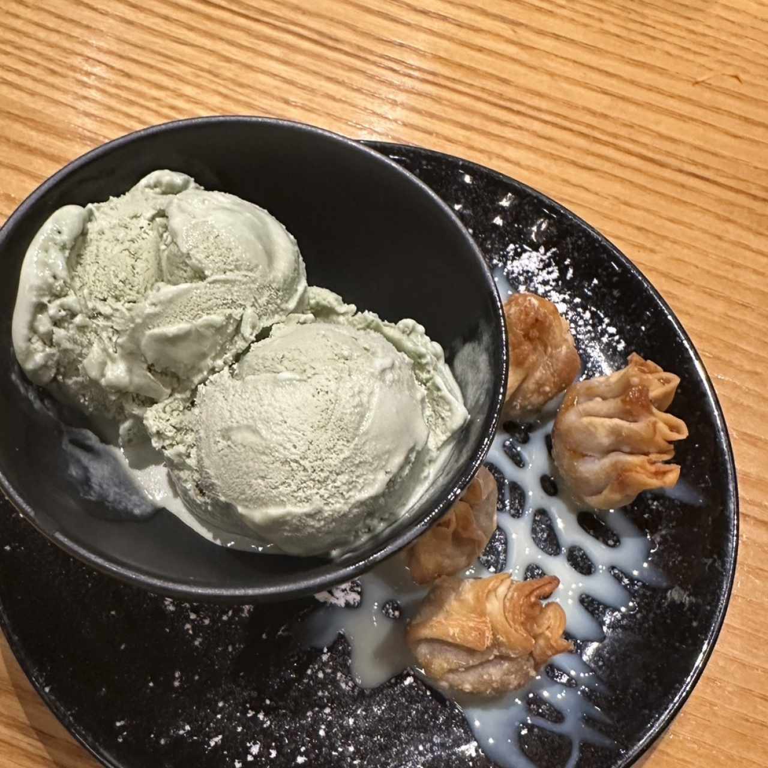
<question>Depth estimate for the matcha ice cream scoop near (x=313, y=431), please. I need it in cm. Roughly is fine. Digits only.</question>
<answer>24</answer>
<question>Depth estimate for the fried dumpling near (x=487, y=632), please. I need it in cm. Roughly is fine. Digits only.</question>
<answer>27</answer>
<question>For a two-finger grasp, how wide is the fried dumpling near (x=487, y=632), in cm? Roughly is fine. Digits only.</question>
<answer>4</answer>
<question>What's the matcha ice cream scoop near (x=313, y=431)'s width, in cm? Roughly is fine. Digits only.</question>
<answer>6</answer>
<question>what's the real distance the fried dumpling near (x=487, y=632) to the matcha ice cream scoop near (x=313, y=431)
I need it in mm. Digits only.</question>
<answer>70</answer>
